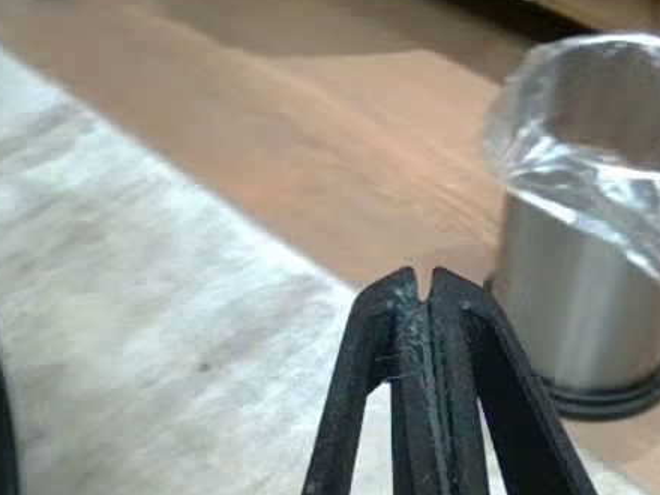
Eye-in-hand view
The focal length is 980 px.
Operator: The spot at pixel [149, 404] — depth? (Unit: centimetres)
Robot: Its depth is about 101.3 cm.
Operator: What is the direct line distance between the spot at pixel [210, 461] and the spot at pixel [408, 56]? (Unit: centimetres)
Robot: I get 75.2 cm.
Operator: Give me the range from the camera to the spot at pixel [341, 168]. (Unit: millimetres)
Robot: Roughly 1290 mm.
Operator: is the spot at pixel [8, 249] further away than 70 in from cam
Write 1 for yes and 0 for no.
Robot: 0
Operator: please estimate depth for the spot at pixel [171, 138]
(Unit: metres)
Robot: The spot at pixel [171, 138] sits about 1.348 m away.
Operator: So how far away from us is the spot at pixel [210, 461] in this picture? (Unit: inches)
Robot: That's 37.8 in.
